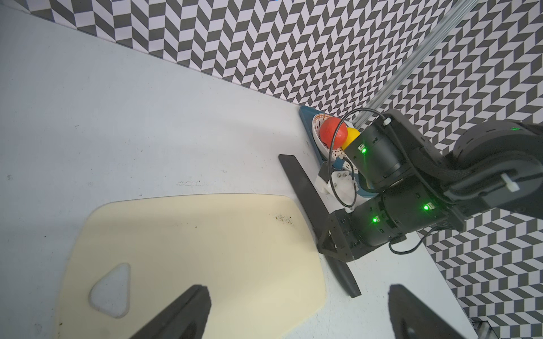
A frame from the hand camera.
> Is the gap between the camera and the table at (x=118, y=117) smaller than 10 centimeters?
no
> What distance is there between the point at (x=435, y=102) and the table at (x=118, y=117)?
84.7 centimeters
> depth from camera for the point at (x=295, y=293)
27.9 centimeters
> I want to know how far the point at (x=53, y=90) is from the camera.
26.2 centimeters
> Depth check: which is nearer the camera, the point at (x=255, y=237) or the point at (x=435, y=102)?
the point at (x=255, y=237)
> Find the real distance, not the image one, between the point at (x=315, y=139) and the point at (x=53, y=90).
47.8 centimeters
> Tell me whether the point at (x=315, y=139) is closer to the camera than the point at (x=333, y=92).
yes
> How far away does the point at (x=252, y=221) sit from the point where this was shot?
30.8 centimeters
